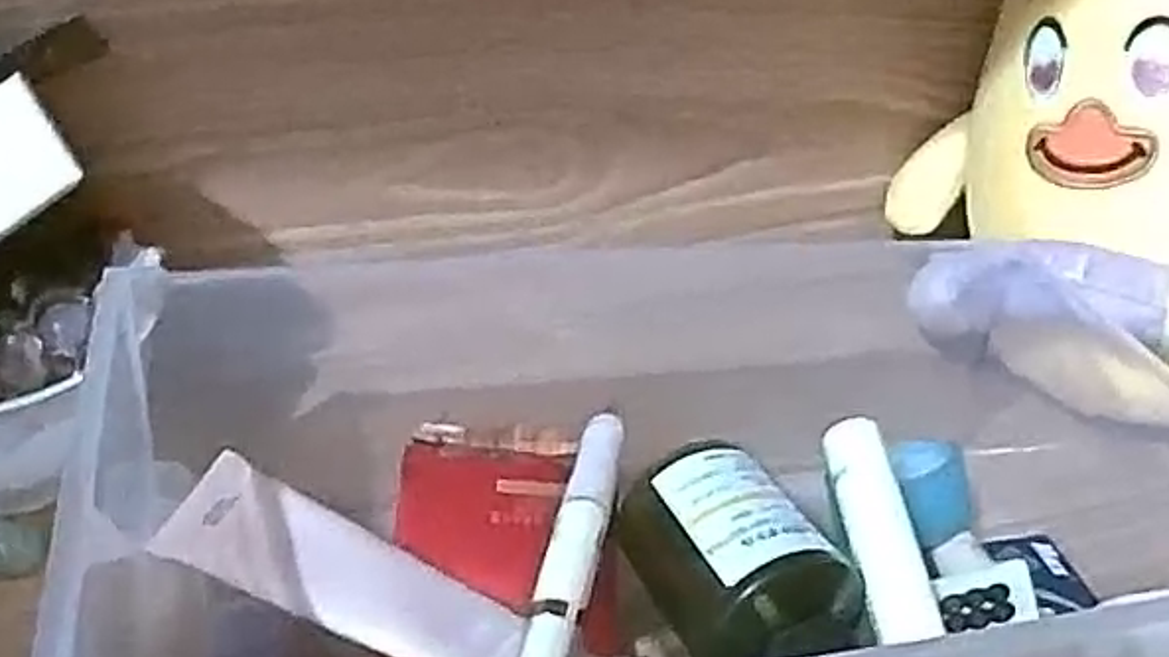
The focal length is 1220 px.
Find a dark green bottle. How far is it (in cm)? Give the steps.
Position in the image: (720, 543)
Edges: (660, 614), (809, 518)
Apparent size = √((809 - 660)² + (614 - 518)²) = 177 px
Real size ≈ 4.0 cm
Depth = focal length × real size / apparent size = 1220 × 4.0 / 177 = 27.6 cm
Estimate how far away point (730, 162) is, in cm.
43.4
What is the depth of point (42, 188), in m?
0.286
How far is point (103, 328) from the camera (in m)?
0.258
